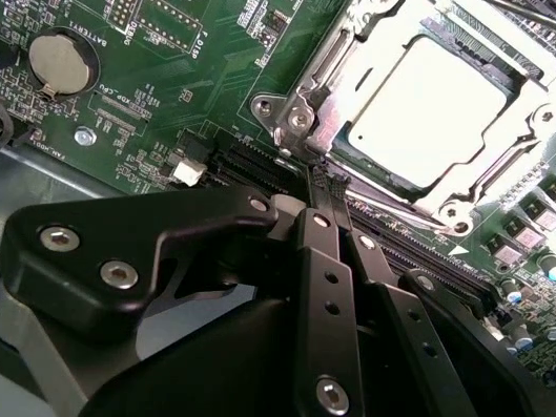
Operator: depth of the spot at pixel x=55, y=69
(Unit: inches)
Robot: 5.6 in
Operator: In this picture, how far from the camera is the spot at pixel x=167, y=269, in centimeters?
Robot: 9.5 cm
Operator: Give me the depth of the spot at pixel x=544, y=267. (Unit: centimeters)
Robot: 17.2 cm
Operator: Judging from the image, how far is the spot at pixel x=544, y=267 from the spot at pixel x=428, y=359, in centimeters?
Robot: 12.3 cm
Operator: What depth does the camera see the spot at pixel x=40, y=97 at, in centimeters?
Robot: 14.9 cm
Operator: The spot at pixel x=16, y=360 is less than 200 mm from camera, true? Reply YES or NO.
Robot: YES
